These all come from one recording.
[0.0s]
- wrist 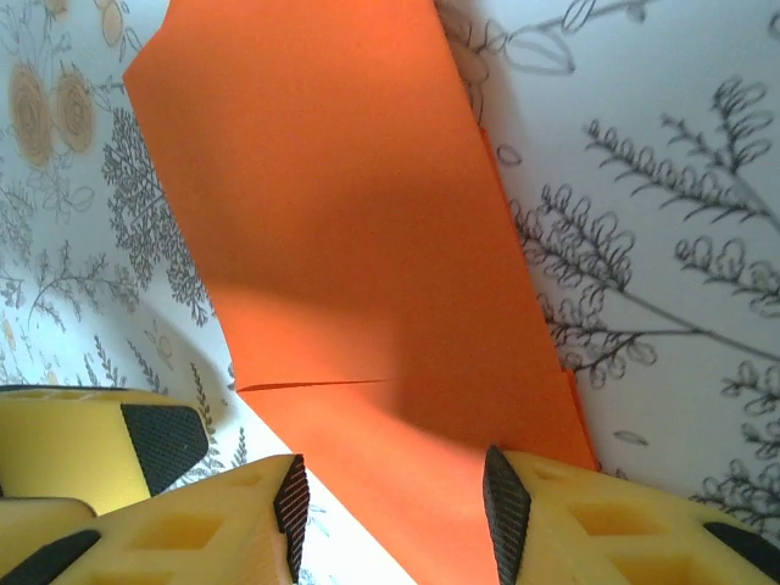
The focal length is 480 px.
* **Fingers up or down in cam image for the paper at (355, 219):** Up.
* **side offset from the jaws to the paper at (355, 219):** Left by 0.009 m.
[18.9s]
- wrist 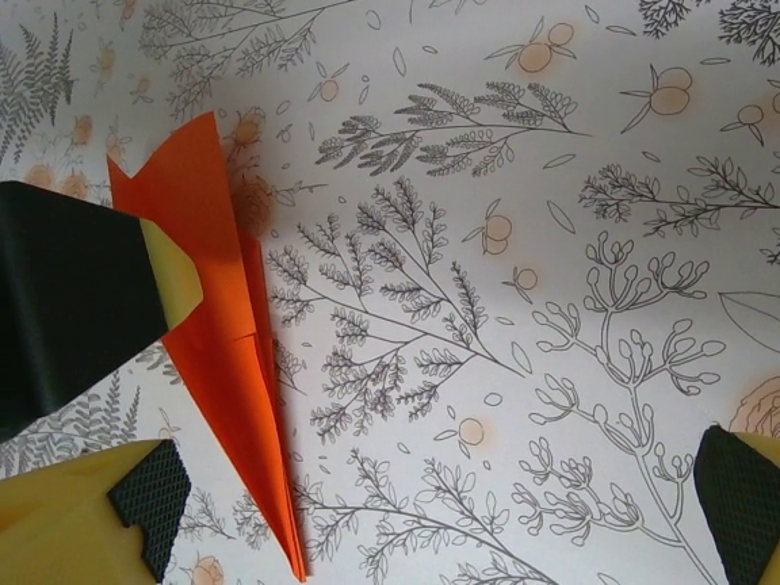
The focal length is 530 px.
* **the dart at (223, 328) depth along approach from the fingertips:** 0.121 m.
